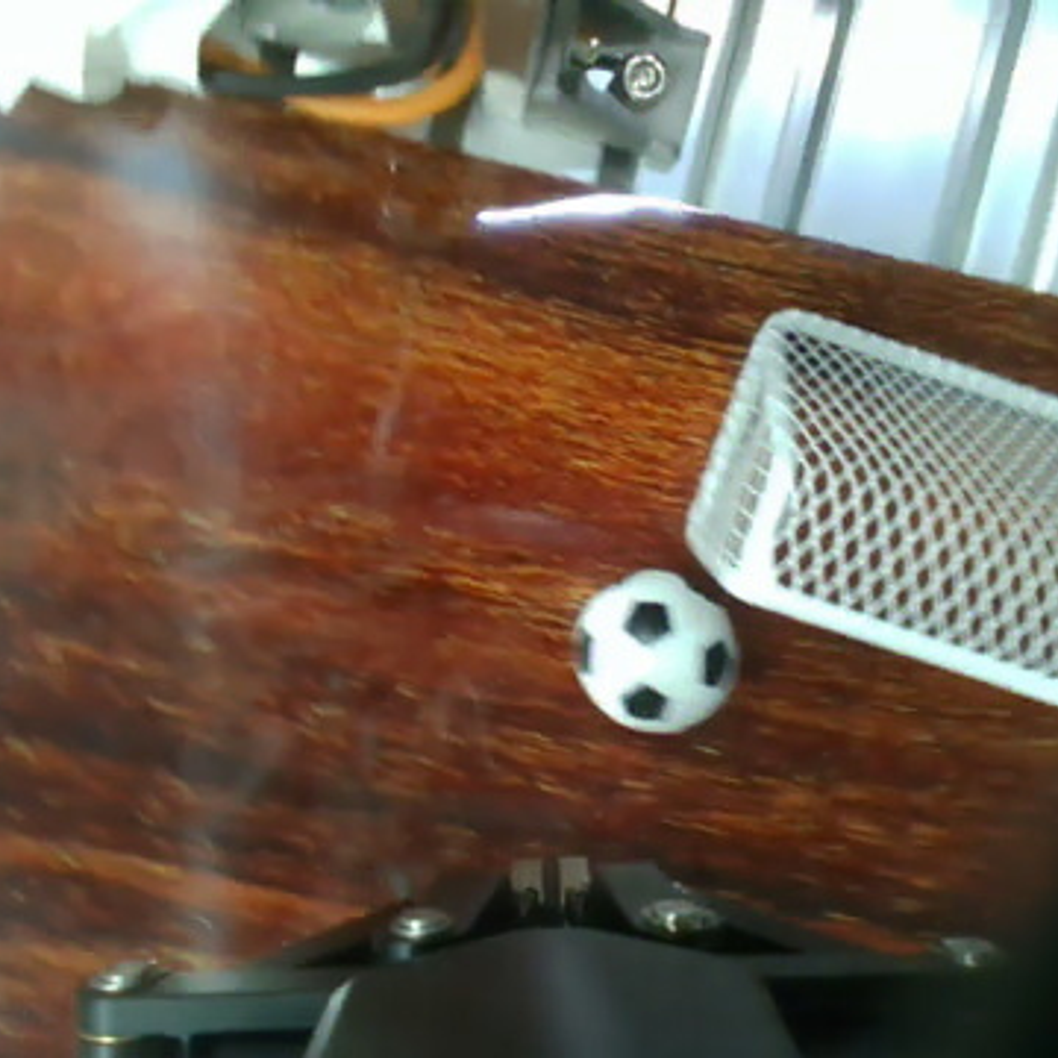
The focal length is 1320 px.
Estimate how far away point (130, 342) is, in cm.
30.1
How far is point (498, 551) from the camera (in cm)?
31.0
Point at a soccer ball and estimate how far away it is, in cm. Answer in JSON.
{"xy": [659, 659], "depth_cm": 27.9}
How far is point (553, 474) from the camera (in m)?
0.309
